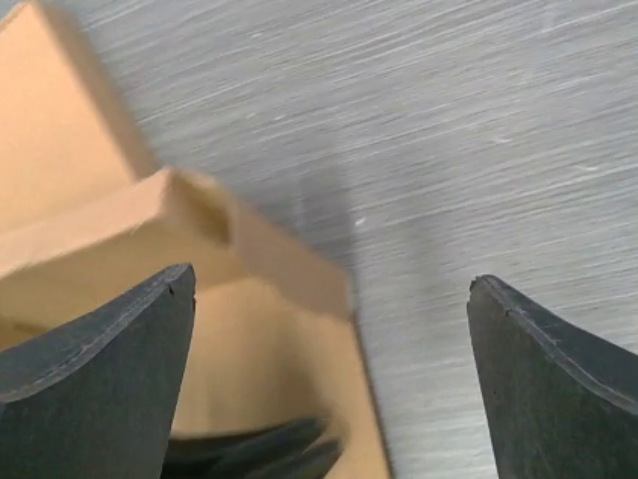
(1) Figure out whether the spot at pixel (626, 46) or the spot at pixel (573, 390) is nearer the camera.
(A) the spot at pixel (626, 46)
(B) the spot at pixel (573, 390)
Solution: B
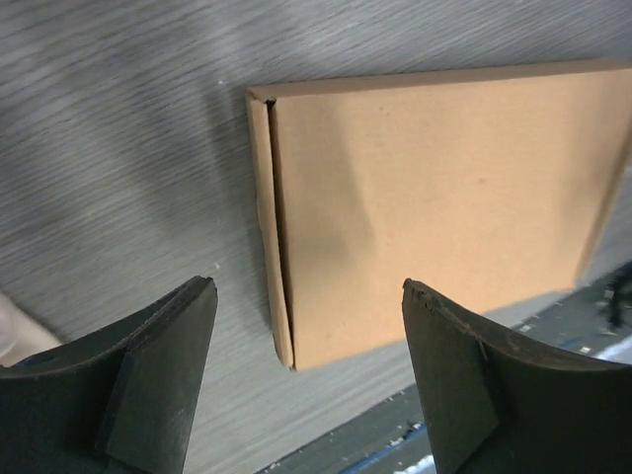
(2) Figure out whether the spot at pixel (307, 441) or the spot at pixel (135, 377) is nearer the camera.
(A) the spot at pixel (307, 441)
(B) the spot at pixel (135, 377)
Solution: B
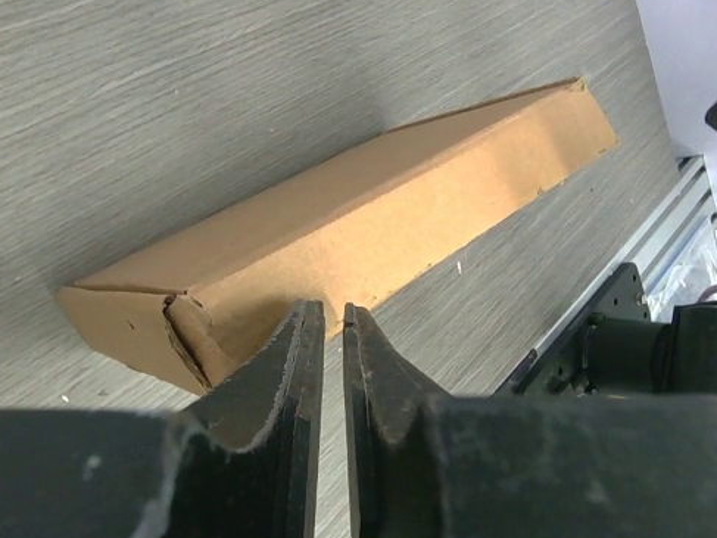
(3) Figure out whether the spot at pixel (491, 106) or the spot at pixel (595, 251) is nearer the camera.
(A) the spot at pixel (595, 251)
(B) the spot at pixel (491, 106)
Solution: B
